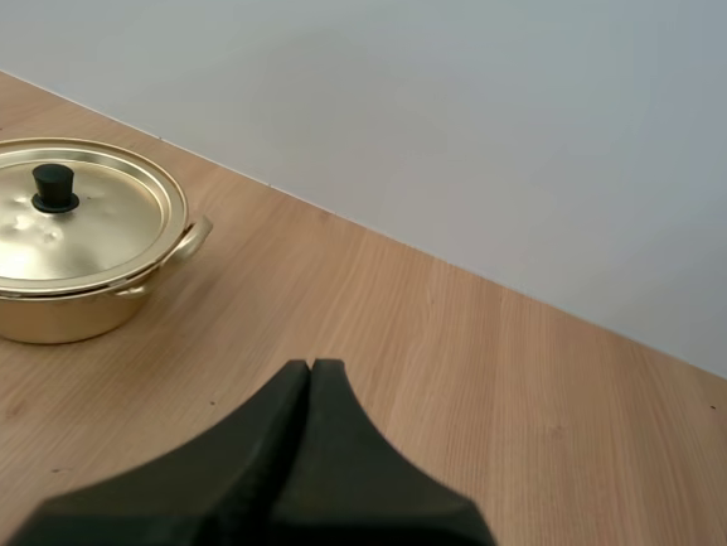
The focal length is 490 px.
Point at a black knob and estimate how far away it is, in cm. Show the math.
Location: (54, 198)
Endpoints: (55, 164), (55, 212)
Apparent span = 212 − 164 = 48 px
Real span ≈ 3.2 cm
Depth = focal length × real span ÷ apparent span = 490 × 3.2 ÷ 48 = 32.7 cm
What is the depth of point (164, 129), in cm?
54.4
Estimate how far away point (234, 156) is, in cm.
54.0
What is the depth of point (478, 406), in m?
0.404
